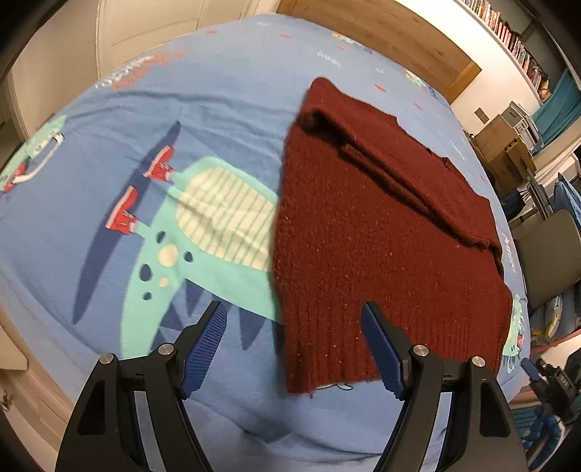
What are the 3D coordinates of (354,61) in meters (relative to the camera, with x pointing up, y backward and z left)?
(0.717, -0.636, -0.247)

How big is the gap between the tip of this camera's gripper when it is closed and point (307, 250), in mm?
71

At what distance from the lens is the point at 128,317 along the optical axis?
0.415 feet

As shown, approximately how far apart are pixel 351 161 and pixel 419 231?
0.13m

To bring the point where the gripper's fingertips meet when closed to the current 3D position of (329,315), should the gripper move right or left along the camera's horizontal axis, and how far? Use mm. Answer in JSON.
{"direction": "right", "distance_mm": 32}

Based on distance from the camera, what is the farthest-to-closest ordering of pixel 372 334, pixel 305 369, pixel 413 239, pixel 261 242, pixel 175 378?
1. pixel 413 239
2. pixel 261 242
3. pixel 305 369
4. pixel 372 334
5. pixel 175 378

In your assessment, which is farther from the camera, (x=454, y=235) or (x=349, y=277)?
(x=454, y=235)

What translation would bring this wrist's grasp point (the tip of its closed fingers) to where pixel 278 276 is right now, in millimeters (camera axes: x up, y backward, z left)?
(7, -48, 11)

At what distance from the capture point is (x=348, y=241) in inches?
8.22

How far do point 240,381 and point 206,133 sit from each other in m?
0.25

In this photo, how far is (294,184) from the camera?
21.7cm

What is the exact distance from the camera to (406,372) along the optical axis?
61 mm

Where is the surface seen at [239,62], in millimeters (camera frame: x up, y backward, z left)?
(362, -330, 106)

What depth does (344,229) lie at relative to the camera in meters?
0.21

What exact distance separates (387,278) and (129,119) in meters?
0.36

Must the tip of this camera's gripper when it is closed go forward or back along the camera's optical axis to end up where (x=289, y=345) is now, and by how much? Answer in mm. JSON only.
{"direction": "forward", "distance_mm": 29}

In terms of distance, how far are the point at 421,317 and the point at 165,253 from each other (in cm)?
25.6

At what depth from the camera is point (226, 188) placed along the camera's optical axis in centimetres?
19.9

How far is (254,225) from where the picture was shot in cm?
19.5

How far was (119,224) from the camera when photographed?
15.0 cm

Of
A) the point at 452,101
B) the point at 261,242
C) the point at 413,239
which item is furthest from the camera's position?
the point at 452,101

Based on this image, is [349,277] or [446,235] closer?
[349,277]

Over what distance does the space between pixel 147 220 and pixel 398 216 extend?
269 mm

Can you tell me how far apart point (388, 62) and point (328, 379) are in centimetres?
168.7

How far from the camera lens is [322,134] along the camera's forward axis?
259 mm

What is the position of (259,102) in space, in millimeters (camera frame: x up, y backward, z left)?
(204, -275, 49)
